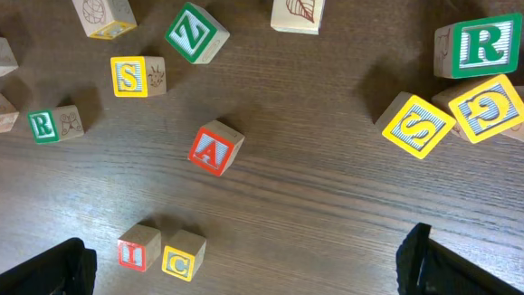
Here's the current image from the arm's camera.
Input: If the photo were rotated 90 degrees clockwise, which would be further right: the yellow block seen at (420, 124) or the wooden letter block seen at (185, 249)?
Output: the yellow block
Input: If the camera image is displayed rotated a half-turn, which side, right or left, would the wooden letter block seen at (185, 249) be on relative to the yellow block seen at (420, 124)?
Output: right
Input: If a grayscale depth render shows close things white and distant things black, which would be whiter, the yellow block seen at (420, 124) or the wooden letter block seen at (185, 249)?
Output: the yellow block
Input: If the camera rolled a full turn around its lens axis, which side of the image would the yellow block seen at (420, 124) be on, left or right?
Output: right
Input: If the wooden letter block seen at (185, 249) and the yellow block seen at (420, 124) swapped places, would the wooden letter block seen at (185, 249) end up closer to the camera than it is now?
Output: yes
